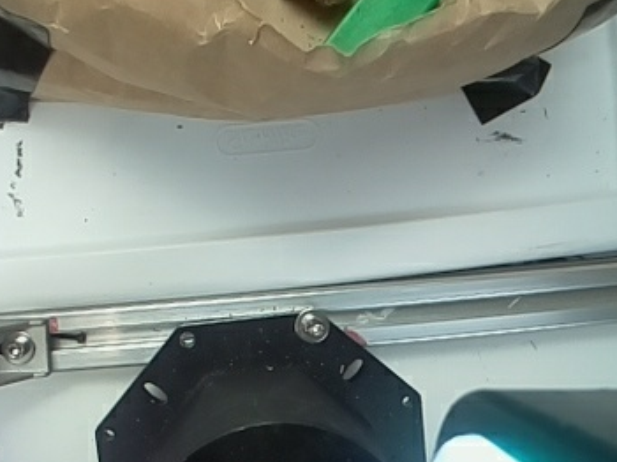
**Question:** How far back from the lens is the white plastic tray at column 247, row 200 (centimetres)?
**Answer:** The white plastic tray at column 247, row 200 sits about 28.5 centimetres away.

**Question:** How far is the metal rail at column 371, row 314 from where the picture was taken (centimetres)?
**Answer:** Its depth is about 29.3 centimetres.

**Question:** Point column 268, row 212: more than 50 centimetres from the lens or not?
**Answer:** no

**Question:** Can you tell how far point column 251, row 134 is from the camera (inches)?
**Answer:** 11.3 inches from the camera.

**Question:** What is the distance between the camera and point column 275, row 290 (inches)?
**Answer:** The camera is 11.2 inches from point column 275, row 290.

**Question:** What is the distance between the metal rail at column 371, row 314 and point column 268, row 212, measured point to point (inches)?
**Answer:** Straight line: 2.8 inches.

